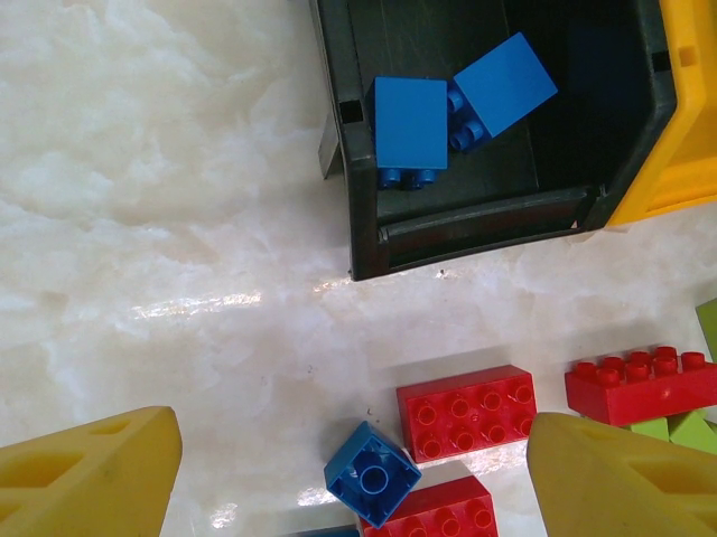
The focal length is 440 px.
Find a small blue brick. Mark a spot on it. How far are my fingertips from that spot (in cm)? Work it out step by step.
Where the fingertips would meet: pixel (354, 432), depth ≈ 9.4 cm
Small blue brick: pixel (372, 473), depth ≈ 20.6 cm
Forward = object depth - fingertip depth = 20.6 - 9.4 = 11.2 cm
Right of the fingertips ≈ 0.9 cm
Down from the fingertips ≈ 6.0 cm
Distance = √(forward² + right² + down²) = √(11.2² + 0.9² + 6.0²) = 12.7 cm
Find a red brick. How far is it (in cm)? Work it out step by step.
Position in the image: (468, 412)
Edge pixels: (461, 375), (476, 450)
Size in the image = √((476 - 461)² + (450 - 375)²) = 76 px
Physical size ≈ 3.5 cm
Depth = focal length × physical size / size in the image = 440 × 3.5 / 76 = 20.3 cm
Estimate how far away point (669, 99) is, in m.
0.15
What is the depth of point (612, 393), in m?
0.20
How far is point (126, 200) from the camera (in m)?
0.20
